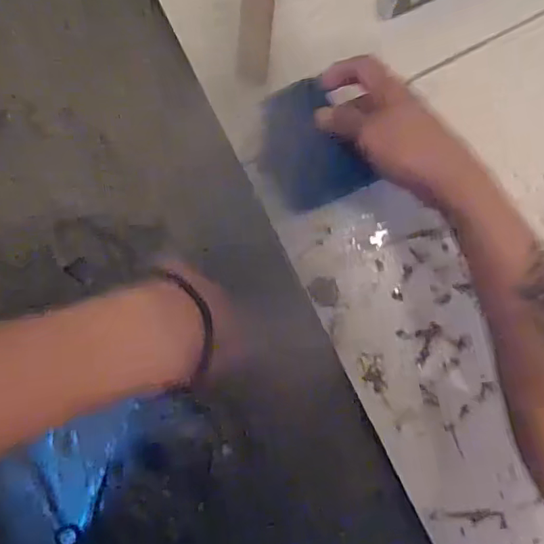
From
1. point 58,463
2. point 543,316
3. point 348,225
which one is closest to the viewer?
point 543,316

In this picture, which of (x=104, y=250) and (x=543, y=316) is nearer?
(x=543, y=316)

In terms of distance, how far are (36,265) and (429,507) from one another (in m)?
0.43

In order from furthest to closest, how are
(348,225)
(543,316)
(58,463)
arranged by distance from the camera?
(58,463), (348,225), (543,316)

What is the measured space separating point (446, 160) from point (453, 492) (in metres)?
0.32

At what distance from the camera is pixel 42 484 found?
1.814 feet

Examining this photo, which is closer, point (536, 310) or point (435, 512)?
point (536, 310)

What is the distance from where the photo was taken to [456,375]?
1.643 feet

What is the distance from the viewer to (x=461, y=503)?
50.2 cm

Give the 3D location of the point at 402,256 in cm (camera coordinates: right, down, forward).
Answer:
(12.5, -1.7, 50.0)

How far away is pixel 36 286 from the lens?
51.0 centimetres

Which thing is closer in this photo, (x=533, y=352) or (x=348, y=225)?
(x=533, y=352)

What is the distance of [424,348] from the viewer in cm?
50.5

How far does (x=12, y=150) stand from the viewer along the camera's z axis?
52.3 centimetres

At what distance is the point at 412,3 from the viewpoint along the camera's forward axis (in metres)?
0.47

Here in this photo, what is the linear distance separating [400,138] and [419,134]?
1.3cm

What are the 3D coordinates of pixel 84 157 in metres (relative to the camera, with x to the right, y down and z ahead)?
(-0.191, -0.118, 0.524)

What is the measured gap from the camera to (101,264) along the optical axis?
51.5 cm

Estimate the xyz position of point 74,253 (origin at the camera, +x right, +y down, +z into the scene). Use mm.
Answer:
(-191, -20, 510)

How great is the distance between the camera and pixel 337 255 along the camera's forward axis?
50.3cm

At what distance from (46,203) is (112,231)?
0.07 meters

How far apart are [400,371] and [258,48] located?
1.117ft

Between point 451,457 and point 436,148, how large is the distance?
0.30 meters
